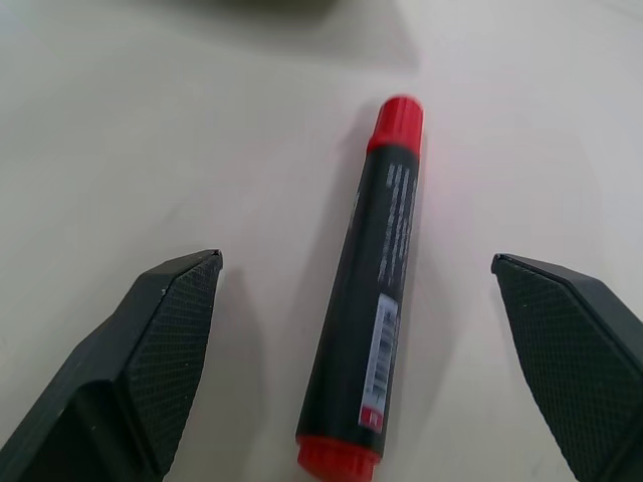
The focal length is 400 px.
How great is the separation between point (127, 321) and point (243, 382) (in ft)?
0.120

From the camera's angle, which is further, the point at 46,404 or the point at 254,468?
the point at 254,468

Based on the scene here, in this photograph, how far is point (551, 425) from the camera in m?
0.076

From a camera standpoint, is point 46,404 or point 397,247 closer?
point 46,404

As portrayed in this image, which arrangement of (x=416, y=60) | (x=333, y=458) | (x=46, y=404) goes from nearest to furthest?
1. (x=46, y=404)
2. (x=333, y=458)
3. (x=416, y=60)

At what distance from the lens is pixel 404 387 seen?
9.8cm

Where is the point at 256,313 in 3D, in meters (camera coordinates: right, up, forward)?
(-0.015, -0.019, 0.101)

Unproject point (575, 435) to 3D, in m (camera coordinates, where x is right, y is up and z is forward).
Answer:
(0.045, -0.034, 0.068)

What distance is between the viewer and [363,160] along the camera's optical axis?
140 millimetres

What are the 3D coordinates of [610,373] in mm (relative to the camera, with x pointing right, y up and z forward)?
(45, -20, 60)

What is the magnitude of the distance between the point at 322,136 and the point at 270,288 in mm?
63

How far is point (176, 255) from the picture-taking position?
0.105m

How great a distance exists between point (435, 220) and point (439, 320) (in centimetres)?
3.6

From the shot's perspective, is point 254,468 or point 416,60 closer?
point 254,468

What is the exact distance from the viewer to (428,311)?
11.0cm

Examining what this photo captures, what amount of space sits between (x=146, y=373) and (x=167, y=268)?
0.083 ft

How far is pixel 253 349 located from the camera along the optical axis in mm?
96

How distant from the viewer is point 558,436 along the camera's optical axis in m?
0.074

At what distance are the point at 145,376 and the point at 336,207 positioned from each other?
0.261 feet

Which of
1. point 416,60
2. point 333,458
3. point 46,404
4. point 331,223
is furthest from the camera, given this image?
point 416,60

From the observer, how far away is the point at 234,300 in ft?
0.334

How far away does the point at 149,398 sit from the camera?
0.061m

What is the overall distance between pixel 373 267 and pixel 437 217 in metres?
0.042
